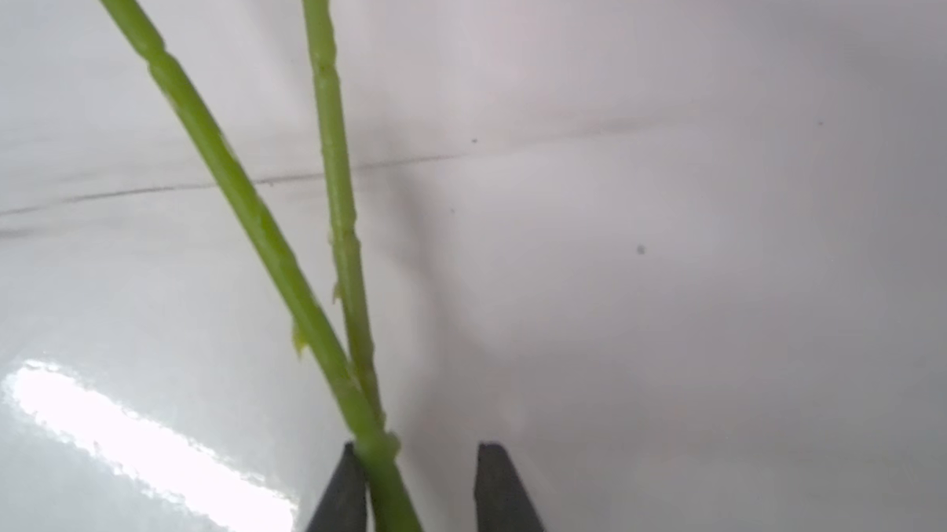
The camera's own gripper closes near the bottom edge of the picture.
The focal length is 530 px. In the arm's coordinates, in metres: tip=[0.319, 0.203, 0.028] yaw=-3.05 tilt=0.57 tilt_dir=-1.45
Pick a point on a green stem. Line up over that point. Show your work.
Green stem: at (349, 271)
Spot straight below the gripper: (423, 454)
Error right in the image ≈ -0.015 m
Error up in the image ≈ 0.036 m
Image right, in the arm's axes = (cos(yaw), sin(yaw)) = (cos(-3.05), sin(-3.05)) = (-0.996, -0.091)
Image up, in the arm's axes = (-sin(yaw), cos(yaw)) = (0.091, -0.996)
Move = error right × image right + error up × image up = -0.015 × (-0.996, -0.091) + 0.036 × (0.091, -0.996) = (0.018, -0.034) m
New position = tip + move = (0.319, 0.203) + (0.018, -0.034) = (0.337, 0.169) m
Length of the move = √(0.018² + (-0.034)²) = 0.038 m
Lined up to begin with (within 0.02 m)? 0.038 ≥ 0.02, so no
